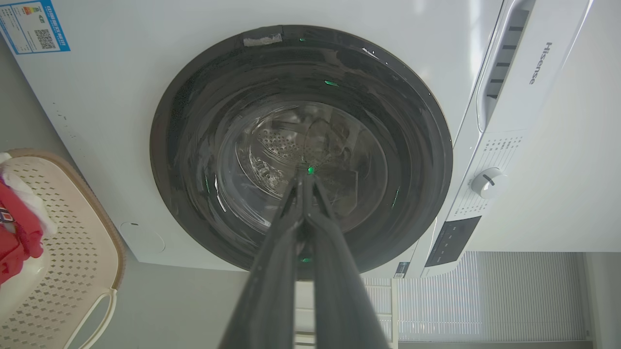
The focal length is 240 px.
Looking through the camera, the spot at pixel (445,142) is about 35.3 cm away.
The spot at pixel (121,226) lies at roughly 54.3 cm from the camera.
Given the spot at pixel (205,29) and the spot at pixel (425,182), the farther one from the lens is the spot at pixel (425,182).
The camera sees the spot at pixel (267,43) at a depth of 29.2 cm.
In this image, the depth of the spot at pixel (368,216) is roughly 46.1 cm.
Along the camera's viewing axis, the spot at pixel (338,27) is 30.1 cm out.
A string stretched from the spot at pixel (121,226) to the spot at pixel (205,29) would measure 49.9 cm.
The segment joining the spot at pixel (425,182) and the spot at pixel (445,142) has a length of 7.1 cm.
